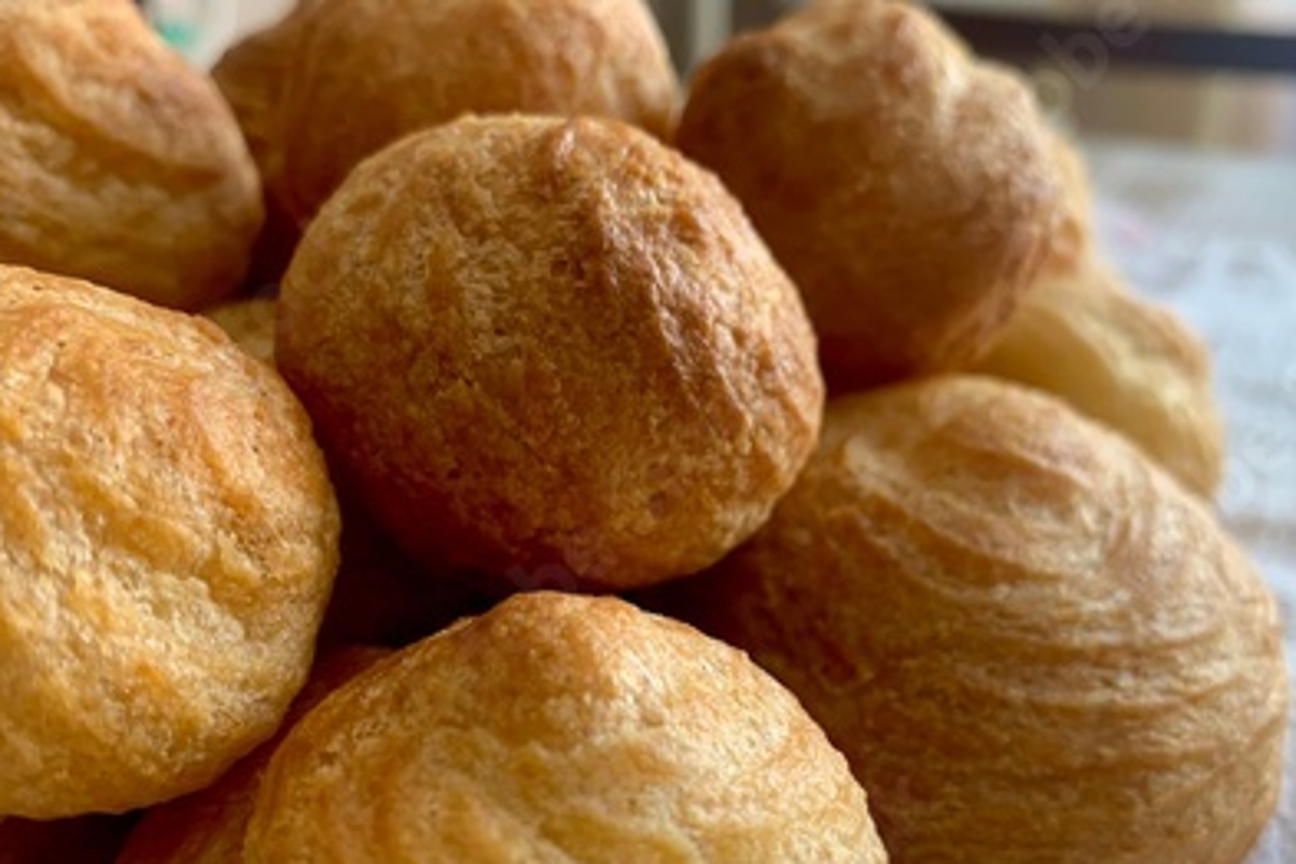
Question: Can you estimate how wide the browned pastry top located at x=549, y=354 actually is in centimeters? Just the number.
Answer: 5.1

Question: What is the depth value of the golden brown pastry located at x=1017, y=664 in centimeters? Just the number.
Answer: 24.8

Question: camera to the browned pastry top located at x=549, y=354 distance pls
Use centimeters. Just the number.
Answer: 22.6

